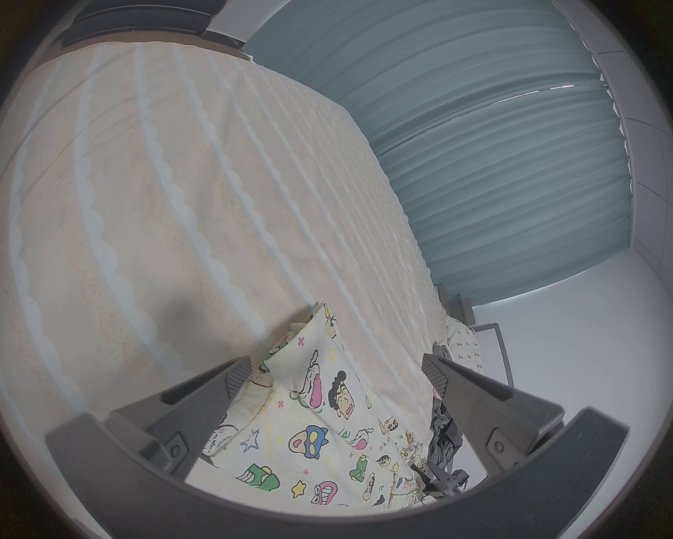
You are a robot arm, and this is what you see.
> am i right that pixel (473, 319) is further from camera than pixel (342, 202)
Reply YES or NO.
YES.
> Now determine: pixel (292, 408) or pixel (285, 114), which is farther from the camera?
Pixel (285, 114).
> Compute the depth of pixel (364, 334) in camera coordinates.
12.3 inches.
> Depth of pixel (364, 300) from the viewer?
13.7 inches.
> Need depth of pixel (483, 314) from the camera.
57.3 inches.
> How far is pixel (364, 334) to pixel (473, 319)?
68.8 inches.
